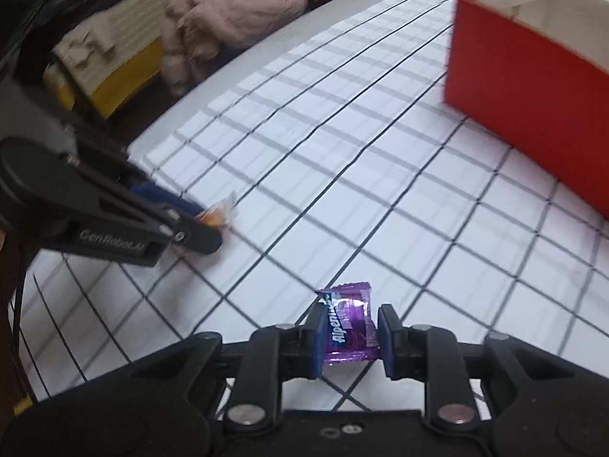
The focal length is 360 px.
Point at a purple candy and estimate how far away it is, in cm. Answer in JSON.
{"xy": [354, 342], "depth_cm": 14.4}
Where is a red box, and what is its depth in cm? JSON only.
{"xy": [542, 54], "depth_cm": 19.4}
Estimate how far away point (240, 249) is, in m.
0.232
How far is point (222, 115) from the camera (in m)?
0.313
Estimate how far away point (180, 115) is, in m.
0.320
